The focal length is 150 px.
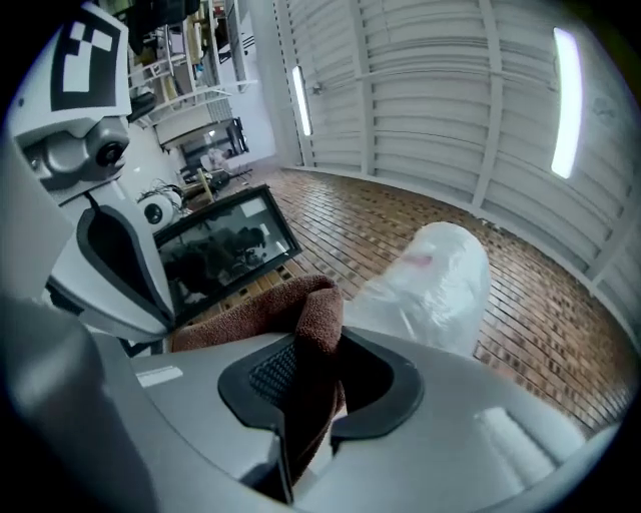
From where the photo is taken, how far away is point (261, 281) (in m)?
0.805

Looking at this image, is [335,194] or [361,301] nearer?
[361,301]

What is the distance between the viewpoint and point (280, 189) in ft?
6.584

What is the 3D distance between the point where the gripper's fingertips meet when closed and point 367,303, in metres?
0.167

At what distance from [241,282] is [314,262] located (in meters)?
0.404

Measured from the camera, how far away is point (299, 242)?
101.2 cm

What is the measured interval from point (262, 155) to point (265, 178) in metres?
1.260

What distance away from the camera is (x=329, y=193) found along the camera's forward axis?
1.613 metres

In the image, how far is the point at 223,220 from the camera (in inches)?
23.85

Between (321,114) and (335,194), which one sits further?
(321,114)

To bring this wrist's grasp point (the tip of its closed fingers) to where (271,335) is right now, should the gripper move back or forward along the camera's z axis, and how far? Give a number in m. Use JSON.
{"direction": "back", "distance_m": 0.019}

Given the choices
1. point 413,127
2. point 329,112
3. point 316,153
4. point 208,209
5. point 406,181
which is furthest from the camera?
point 316,153

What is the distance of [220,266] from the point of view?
58.2cm

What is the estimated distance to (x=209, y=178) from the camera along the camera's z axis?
219.0 cm

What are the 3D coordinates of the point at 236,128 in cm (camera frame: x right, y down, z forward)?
(-212.0, -306.0, 282.9)

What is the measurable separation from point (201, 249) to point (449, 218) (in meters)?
1.626

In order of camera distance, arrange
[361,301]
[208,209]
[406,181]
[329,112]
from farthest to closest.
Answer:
[329,112]
[406,181]
[208,209]
[361,301]

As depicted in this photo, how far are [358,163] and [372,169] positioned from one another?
312 mm

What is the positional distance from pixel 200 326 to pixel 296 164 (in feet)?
13.299

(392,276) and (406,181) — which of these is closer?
(392,276)

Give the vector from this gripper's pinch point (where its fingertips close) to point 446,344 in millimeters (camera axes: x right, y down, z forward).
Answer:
(181, 77, 52)

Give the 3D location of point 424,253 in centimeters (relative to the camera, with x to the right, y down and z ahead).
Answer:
(21.7, 0.4, 28.9)

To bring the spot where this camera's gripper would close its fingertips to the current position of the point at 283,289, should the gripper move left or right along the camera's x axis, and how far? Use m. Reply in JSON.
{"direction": "left", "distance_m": 0.021}

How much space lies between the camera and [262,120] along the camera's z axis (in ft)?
9.303

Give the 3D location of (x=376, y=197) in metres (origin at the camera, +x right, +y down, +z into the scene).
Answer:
(0.521, -0.531, 1.387)

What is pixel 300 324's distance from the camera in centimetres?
8.8

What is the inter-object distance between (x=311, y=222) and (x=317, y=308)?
113.0cm
